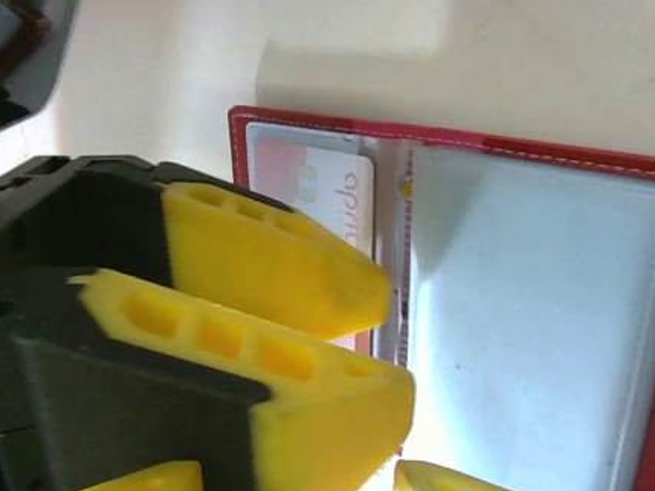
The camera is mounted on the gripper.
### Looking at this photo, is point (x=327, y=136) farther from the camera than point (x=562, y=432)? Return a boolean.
true

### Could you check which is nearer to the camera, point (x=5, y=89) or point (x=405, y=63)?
Should be point (x=5, y=89).

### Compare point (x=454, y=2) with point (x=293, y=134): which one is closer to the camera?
Point (x=454, y=2), it seems.

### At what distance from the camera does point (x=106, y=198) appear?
Approximately 14.5 centimeters.

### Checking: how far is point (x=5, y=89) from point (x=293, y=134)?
It's about 8.7 centimeters.

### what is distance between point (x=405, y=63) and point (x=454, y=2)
About 1.9 centimeters apart.

